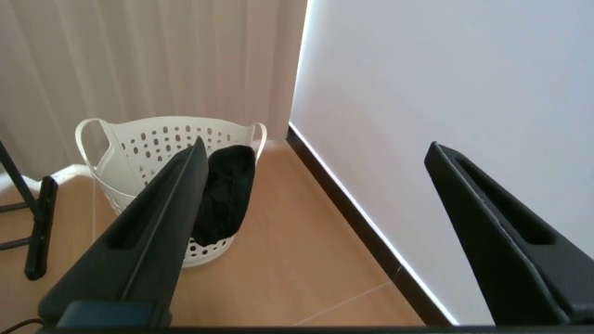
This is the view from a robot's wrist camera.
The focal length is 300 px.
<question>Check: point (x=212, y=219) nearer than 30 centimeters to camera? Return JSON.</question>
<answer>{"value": false}</answer>
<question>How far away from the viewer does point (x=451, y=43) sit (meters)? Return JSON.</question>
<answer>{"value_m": 0.657}</answer>
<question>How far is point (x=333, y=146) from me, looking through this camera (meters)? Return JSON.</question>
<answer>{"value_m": 1.141}</answer>
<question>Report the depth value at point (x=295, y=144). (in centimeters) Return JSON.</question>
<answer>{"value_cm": 140.3}</answer>
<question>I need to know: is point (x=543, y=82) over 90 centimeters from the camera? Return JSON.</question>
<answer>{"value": false}</answer>
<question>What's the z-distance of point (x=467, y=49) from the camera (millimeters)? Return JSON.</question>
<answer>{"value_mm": 630}</answer>
